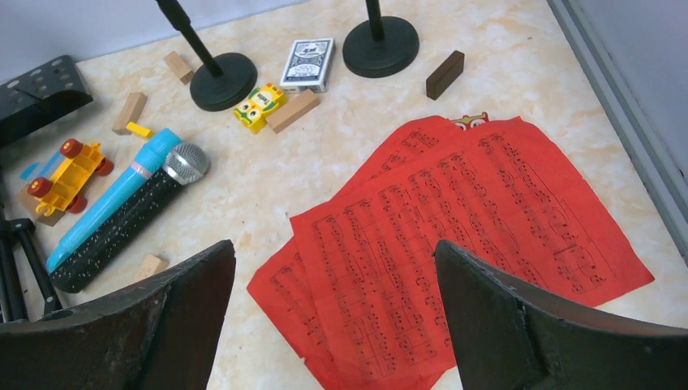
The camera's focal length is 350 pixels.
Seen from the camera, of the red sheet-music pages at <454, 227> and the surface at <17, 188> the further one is the surface at <17, 188>.
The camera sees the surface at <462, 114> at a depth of 430 mm.
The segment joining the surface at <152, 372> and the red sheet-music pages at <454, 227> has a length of 323 mm.
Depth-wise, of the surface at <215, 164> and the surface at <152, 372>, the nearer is the surface at <152, 372>.
